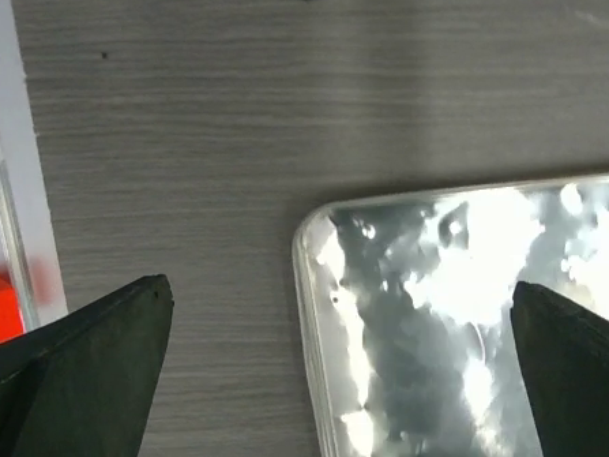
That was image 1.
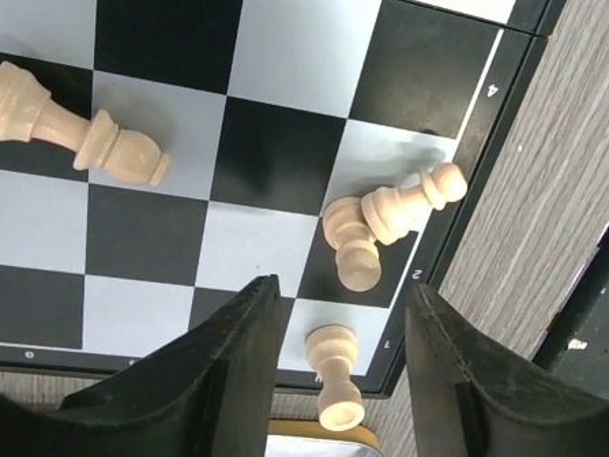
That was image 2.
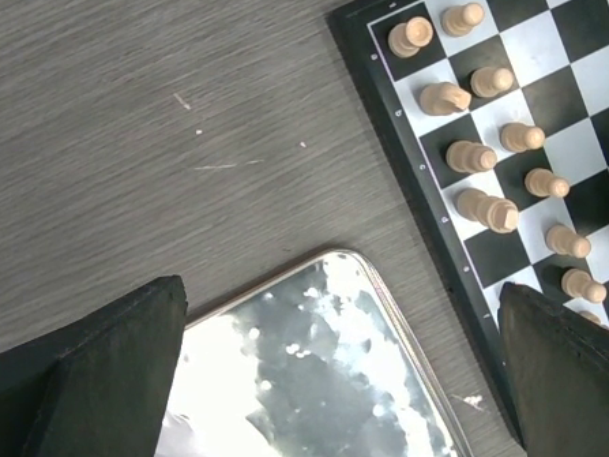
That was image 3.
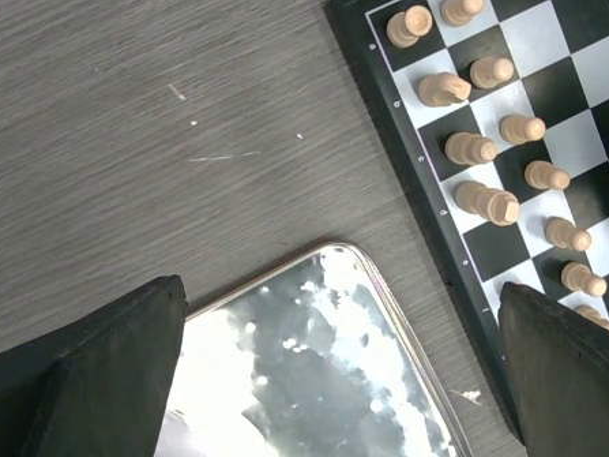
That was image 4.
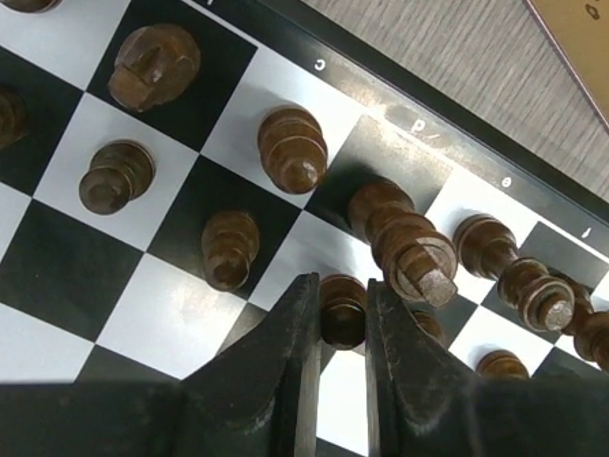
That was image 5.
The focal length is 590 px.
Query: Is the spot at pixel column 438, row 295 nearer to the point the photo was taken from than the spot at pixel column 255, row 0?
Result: Yes
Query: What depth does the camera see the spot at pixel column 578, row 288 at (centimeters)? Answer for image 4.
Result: 32.3 centimetres
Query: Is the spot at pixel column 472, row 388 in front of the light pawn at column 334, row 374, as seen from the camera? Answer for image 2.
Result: Yes
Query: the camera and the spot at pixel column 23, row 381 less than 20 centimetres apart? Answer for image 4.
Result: Yes
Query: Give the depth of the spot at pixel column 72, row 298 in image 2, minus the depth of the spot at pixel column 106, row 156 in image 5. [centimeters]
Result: 3.6 centimetres
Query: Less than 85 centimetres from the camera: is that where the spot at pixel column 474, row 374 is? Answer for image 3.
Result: Yes
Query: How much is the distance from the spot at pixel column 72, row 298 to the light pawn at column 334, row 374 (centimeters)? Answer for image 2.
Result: 8.3 centimetres
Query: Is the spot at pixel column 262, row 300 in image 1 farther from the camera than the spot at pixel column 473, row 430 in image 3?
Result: No
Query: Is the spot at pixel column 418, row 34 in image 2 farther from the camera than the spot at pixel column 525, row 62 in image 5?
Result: No
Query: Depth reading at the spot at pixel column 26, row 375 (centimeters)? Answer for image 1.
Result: 8.8 centimetres
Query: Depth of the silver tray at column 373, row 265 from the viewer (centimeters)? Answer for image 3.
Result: 33.9 centimetres
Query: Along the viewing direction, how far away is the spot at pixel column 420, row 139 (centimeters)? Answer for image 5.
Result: 16.1 centimetres
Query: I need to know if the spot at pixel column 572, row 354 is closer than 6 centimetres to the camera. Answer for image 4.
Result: No
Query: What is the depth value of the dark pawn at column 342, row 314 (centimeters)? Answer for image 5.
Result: 14.7 centimetres
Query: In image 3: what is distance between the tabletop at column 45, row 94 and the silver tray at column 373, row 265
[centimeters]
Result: 19.6 centimetres
